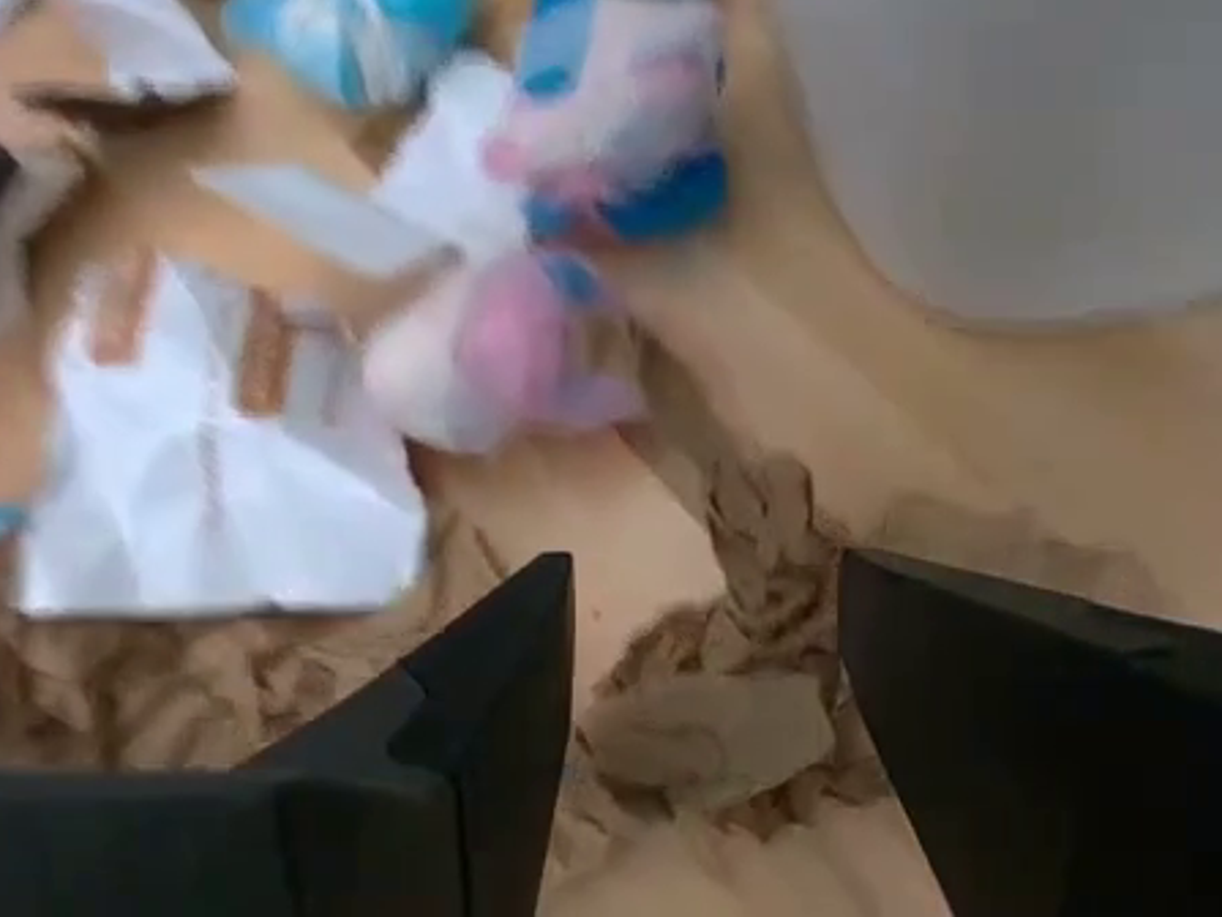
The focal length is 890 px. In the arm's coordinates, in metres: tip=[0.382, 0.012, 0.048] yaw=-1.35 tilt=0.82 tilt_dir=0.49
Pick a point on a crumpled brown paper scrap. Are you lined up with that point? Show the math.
Crumpled brown paper scrap: pixel (716, 713)
Where the gripper would land if lowered vertically: (760, 651)
Offset right in the image: about -0.008 m
Offset up in the image: about -0.010 m
Image right, in the arm's axes = (cos(yaw), sin(yaw)) = (cos(-1.35), sin(-1.35)) = (0.219, -0.976)
Image up, in the arm's axes = (-sin(yaw), cos(yaw)) = (0.976, 0.219)
Move = offset right * image right + offset up * image up = -0.008 * (0.219, -0.976) + (-0.010) * (0.976, 0.219) = (-0.012, 0.006) m
Goal = tip + move = (0.382, 0.012) + (-0.012, 0.006) = (0.370, 0.018) m
Length of the move = sqrt((-0.012)^2 + 0.006^2) = 0.013 m
Lined up (within 0.02 m)? 0.013 < 0.02, so yes
